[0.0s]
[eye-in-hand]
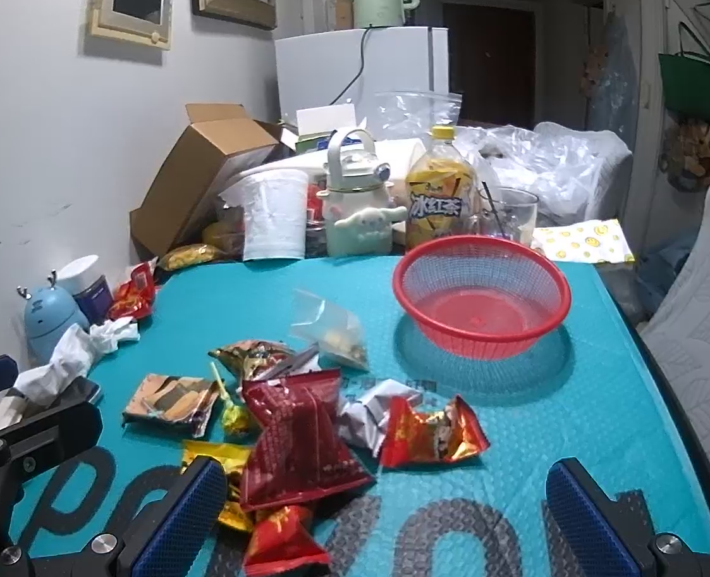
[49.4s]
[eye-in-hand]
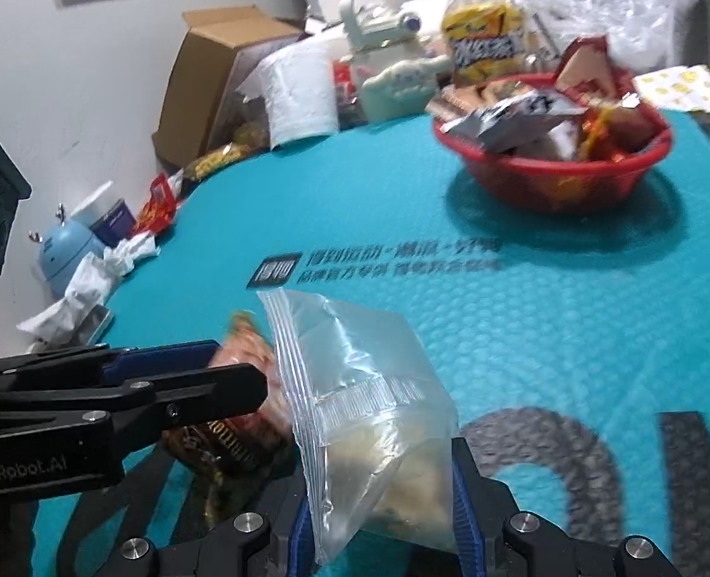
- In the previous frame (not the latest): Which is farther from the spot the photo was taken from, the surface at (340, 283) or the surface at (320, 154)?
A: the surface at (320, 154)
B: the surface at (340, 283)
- A
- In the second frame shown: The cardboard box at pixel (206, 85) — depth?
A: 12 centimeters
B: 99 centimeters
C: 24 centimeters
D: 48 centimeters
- D
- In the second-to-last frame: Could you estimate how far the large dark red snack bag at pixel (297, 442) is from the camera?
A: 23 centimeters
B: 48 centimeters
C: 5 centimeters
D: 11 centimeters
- A
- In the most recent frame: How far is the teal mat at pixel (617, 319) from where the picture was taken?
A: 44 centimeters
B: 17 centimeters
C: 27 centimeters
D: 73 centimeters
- B
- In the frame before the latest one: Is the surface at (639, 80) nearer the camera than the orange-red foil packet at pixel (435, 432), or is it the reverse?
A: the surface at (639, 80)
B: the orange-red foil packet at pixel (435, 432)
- B
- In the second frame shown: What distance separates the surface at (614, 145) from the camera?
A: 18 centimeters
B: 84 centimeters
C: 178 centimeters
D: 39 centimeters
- A
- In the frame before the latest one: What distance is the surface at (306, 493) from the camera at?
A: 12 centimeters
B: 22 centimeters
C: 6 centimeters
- B
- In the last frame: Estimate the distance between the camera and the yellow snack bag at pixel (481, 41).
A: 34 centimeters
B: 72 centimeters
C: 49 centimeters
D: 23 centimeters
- A
